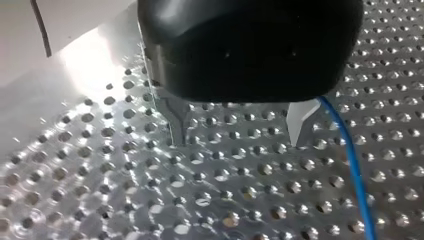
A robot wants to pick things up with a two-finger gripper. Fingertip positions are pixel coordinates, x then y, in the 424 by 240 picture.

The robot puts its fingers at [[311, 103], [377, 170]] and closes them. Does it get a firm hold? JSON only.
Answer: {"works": true}

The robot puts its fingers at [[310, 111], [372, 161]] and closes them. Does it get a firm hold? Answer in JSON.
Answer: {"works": true}

